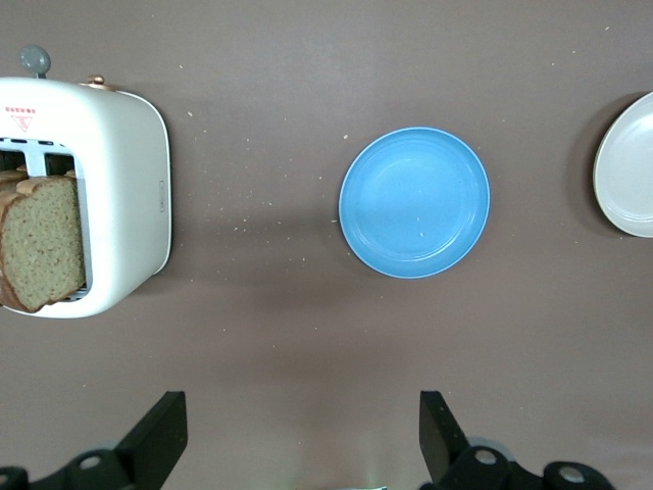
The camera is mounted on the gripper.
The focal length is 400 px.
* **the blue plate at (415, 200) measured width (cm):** 19.8
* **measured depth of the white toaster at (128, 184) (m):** 0.385
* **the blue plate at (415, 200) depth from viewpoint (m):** 0.530
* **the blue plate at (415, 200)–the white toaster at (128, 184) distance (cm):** 34.4
